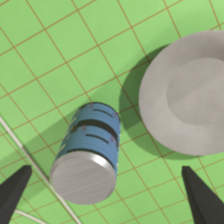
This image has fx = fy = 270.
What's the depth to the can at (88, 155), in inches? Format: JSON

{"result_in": 10.1}

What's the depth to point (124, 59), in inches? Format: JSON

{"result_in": 13.2}

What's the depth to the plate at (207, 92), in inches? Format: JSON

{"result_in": 13.4}

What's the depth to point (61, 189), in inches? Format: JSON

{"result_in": 10.7}

